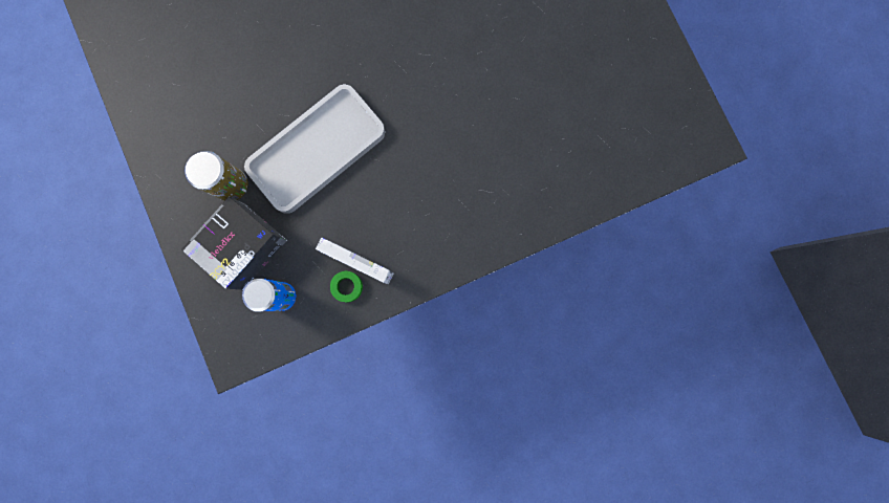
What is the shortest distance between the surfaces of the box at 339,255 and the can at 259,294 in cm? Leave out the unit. 9
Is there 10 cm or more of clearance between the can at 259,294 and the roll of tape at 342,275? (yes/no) No.
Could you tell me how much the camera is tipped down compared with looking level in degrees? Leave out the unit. 84
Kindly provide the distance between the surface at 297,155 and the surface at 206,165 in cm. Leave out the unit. 17
